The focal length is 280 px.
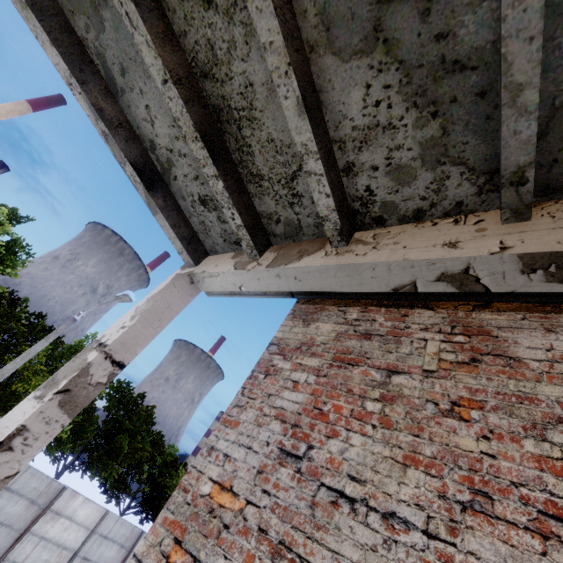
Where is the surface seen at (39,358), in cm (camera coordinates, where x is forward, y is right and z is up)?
(1464, -1260, -400)

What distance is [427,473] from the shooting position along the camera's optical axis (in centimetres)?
162

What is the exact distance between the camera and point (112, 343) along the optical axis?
2830 mm

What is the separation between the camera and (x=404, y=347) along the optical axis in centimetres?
236

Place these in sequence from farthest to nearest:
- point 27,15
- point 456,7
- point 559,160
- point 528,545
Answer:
1. point 27,15
2. point 559,160
3. point 456,7
4. point 528,545

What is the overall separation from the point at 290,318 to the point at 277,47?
2.44m

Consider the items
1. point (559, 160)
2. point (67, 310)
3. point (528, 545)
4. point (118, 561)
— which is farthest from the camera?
point (67, 310)

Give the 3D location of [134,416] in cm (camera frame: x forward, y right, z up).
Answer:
(1961, -1026, -941)

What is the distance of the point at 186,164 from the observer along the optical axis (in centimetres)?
307

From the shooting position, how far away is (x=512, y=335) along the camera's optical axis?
2.09 m

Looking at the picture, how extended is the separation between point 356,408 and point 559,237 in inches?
65.7

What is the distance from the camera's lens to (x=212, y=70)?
2361 millimetres

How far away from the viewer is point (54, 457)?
1677 cm

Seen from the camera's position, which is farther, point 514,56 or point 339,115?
point 339,115

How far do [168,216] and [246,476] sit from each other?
278 cm

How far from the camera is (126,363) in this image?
9.63ft

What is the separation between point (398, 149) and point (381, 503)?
237 centimetres

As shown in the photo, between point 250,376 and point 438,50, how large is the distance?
9.49 feet

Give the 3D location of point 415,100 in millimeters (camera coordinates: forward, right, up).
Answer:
(1951, 930, 1253)

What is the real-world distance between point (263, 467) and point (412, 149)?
102 inches

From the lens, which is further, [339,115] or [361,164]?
[361,164]

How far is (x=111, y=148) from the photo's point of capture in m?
2.97
